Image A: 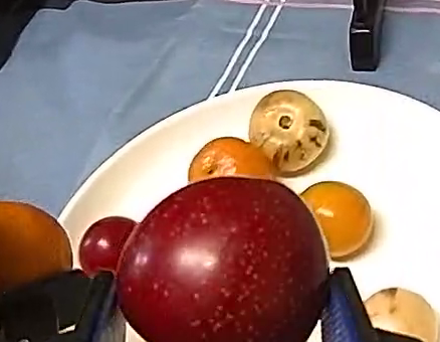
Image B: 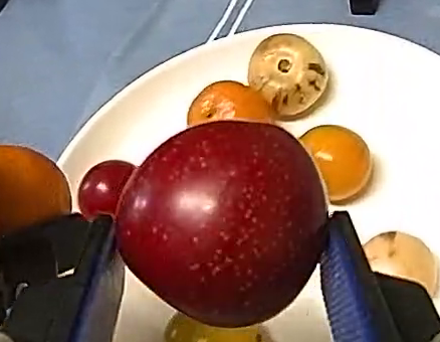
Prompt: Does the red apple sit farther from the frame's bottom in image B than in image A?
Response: yes

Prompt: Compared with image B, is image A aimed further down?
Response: no

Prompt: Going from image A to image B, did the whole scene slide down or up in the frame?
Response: up

